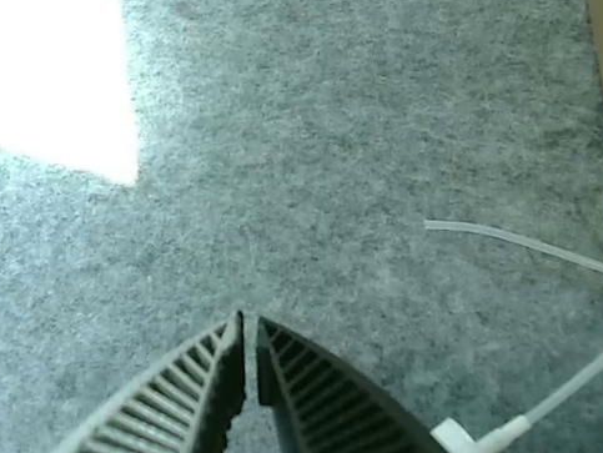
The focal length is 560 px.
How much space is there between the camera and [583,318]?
17.0cm

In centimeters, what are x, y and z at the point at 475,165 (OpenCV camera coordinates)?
(6.1, -2.2, 19.9)

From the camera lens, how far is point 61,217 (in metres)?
0.211

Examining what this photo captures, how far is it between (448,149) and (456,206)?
0.94 inches

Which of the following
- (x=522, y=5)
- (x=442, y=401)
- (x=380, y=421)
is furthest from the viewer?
(x=522, y=5)

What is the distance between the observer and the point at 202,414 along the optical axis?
9.4cm

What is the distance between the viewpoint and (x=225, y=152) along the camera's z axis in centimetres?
21.6

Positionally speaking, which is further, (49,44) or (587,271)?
(49,44)

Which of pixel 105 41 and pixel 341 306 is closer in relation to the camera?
pixel 341 306

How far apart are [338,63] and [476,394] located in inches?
5.43

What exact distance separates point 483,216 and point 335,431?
0.119 meters

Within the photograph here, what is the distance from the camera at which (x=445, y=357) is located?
0.170 m

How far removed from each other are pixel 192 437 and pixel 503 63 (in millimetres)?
188

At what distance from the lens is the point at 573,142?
7.81 inches

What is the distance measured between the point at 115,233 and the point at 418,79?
0.423 ft

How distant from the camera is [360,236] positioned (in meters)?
0.192

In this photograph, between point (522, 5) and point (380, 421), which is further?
point (522, 5)

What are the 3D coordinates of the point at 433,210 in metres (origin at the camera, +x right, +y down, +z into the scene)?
(0.045, -0.006, 0.193)

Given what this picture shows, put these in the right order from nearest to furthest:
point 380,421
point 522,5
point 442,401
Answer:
point 380,421, point 442,401, point 522,5

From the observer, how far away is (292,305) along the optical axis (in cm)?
18.4

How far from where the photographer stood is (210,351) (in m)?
0.116

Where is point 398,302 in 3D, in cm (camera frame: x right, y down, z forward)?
(3.1, 2.4, 17.9)

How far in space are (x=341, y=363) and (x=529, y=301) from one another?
0.298 ft
